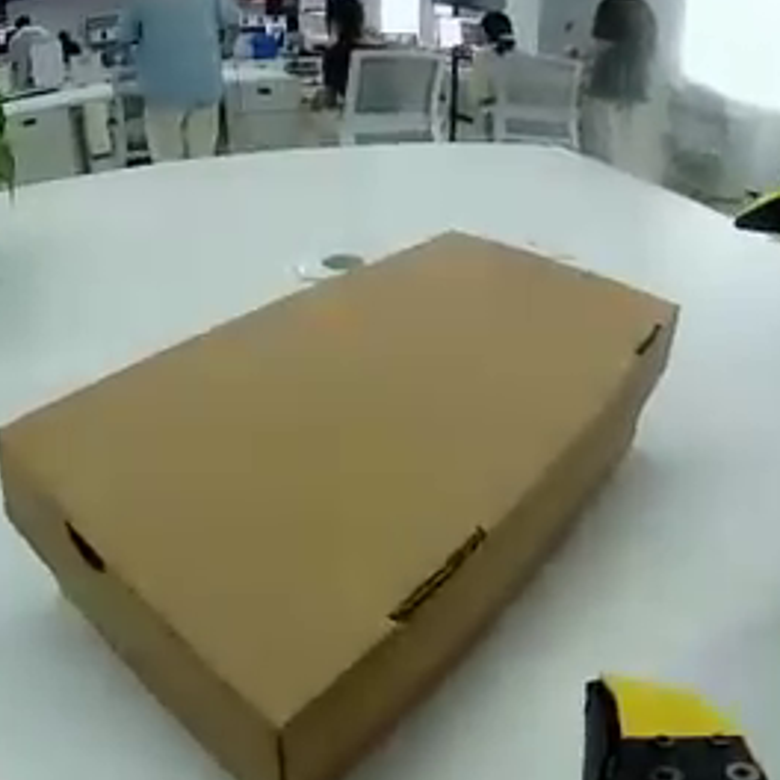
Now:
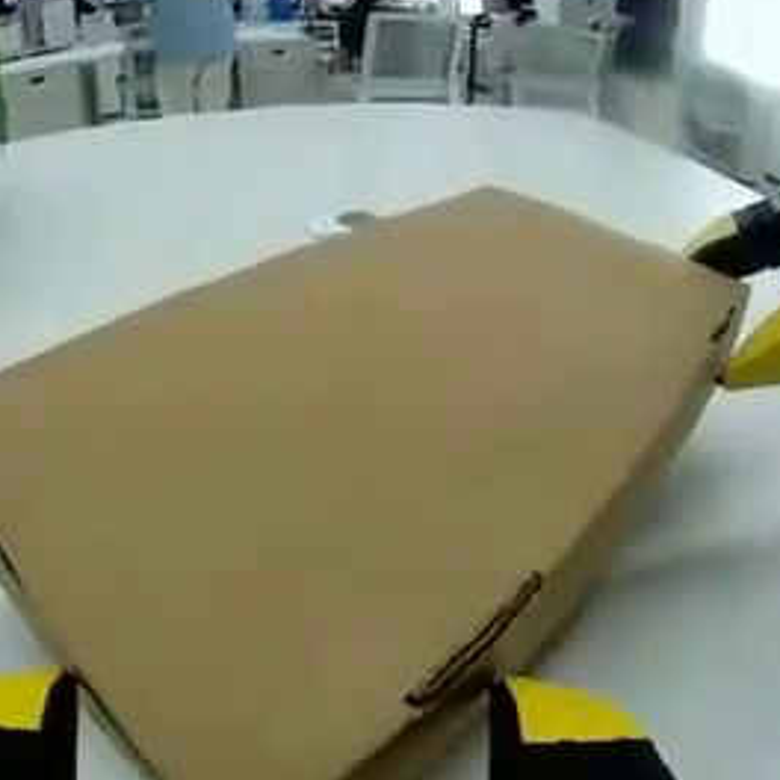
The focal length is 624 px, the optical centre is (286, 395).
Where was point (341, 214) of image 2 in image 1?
[328, 258]
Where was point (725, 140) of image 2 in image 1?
[704, 160]
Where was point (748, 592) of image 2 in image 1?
[696, 576]
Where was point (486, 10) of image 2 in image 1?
[465, 42]
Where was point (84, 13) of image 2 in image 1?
[71, 53]
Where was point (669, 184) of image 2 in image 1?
[637, 214]
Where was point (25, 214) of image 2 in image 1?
[33, 260]
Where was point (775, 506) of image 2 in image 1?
[724, 502]
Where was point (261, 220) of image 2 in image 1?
[254, 264]
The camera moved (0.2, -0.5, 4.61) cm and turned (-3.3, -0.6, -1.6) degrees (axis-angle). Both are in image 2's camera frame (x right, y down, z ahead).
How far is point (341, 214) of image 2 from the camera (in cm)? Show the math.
Match in image 1: (328, 258)
Lens distortion: small
Without the rotation = (328, 258) rotated by (3.3, 0.6, 1.6) degrees = (340, 221)
Parallax in y = 221 - 214 = 7 px, too small to triangulate
Estimated depth ≈ 54.0 cm
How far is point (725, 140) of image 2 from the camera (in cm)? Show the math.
Match in image 1: (704, 160)
Lens distortion: too large to triangulate
Estimated depth ≈ 337.8 cm
